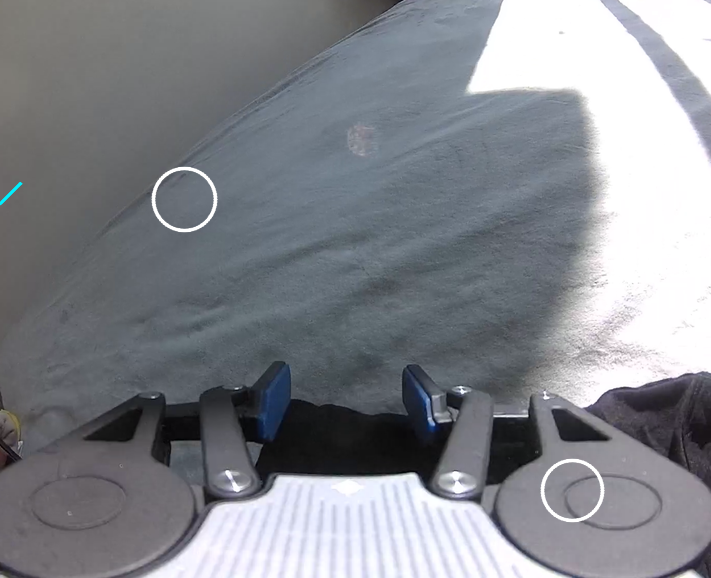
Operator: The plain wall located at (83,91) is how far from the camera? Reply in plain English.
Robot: In this image, the depth of the plain wall located at (83,91) is roughly 90.0 centimetres.
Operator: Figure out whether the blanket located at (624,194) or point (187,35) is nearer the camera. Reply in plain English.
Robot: Comparing point (187,35) and the blanket located at (624,194), the smaller distance from the camera belongs to the blanket located at (624,194).
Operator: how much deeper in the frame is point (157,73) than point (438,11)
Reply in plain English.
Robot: Measured from the camera, point (157,73) sits behind point (438,11) by 26.3 centimetres.
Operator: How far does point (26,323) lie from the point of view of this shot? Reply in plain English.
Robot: The depth of point (26,323) is 62.1 centimetres.
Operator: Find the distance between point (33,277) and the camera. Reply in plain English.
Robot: Point (33,277) sits 95.6 centimetres from the camera.
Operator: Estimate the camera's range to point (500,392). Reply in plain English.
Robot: Point (500,392) is at a depth of 18.1 centimetres.
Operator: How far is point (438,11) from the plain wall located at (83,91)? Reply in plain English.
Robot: As the crow flies, point (438,11) to the plain wall located at (83,91) is 113.3 centimetres.
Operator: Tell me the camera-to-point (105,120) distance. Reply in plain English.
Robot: Looking through the camera, point (105,120) is about 99.1 centimetres away.
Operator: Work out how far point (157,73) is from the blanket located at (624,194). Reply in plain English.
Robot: Measured in 3D, the distance from point (157,73) to the blanket located at (624,194) is 141.3 centimetres.
